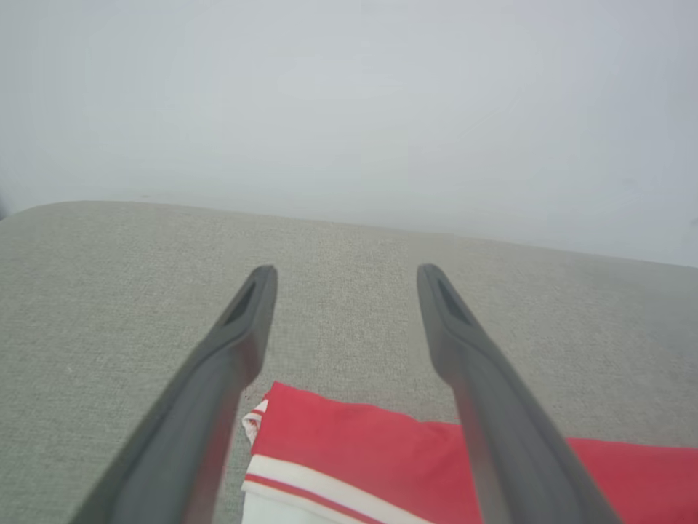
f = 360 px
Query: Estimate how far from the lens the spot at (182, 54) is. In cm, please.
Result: 53.6 centimetres
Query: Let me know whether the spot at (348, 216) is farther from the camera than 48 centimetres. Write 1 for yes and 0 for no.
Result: 1
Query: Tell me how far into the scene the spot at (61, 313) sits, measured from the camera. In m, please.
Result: 0.287 metres
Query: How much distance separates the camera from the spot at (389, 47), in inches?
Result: 20.8 inches
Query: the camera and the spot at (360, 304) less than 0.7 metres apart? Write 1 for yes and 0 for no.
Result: 1
